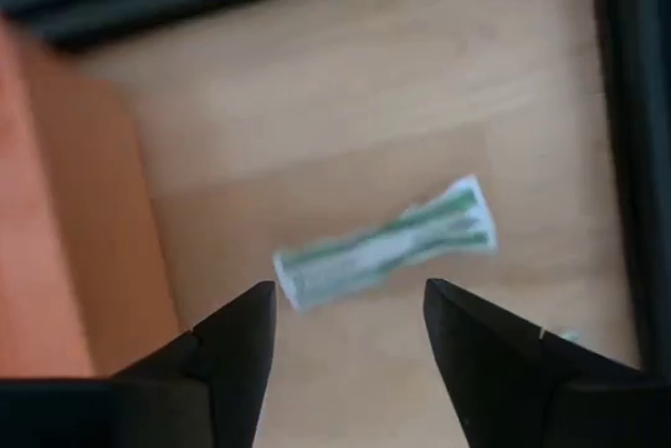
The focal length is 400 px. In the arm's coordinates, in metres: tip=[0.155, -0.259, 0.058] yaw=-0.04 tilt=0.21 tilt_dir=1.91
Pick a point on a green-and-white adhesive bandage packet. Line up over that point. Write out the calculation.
Green-and-white adhesive bandage packet: pixel (337, 266)
Spot straight below the gripper: (346, 246)
Offset right in the image ≈ -0.004 m
Offset up in the image ≈ -0.008 m
Image right, in the arm's axes = (cos(yaw), sin(yaw)) = (cos(-0.04), sin(-0.04)) = (0.999, -0.040)
Image up, in the arm's axes = (-sin(yaw), cos(yaw)) = (0.040, 0.999)
Move = offset right * image right + offset up * image up = -0.004 * (0.999, -0.040) + (-0.008) * (0.040, 0.999) = (-0.004, -0.008) m
Target = tip + move = (0.155, -0.259) + (-0.004, -0.008) = (0.151, -0.267) m
Length of the move = sqrt((-0.004)^2 + (-0.008)^2) = 0.009 m
Already lined up (within 0.02 m)? 0.009 < 0.02, so yes
